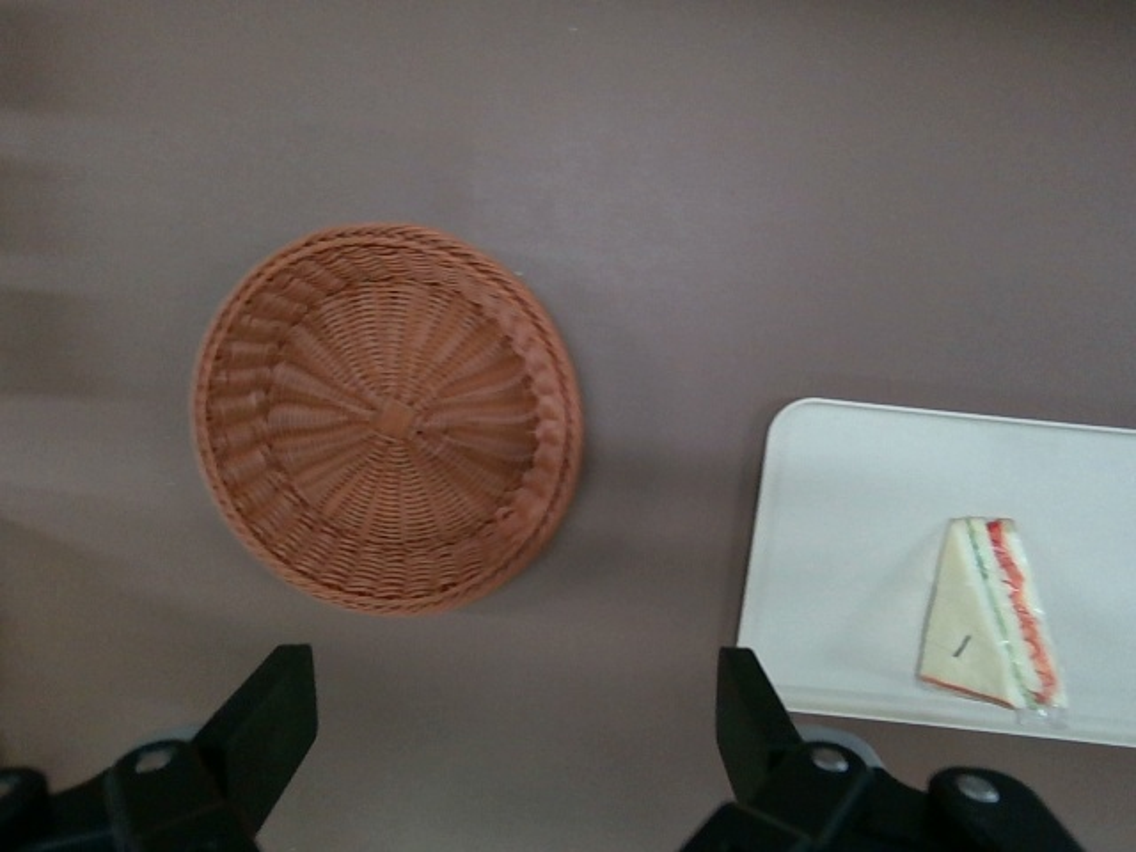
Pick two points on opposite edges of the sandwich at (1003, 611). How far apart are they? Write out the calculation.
Real size ~ 13.2 cm
Edges: (987, 701), (1017, 535)
Apparent size = sqrt((1017 - 987)**2 + (701 - 535)**2) = 169 px
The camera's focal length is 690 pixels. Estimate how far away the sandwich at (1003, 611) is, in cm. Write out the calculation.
Distance = focal length * real size / apparent size = 690 * 13.2 / 169 = 53.9 cm
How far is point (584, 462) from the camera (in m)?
0.560
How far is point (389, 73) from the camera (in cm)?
51.7
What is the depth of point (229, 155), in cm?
53.2
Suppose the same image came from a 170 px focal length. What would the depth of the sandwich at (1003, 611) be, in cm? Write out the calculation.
Distance = focal length * real size / apparent size = 170 * 13.2 / 169 = 13.3 cm
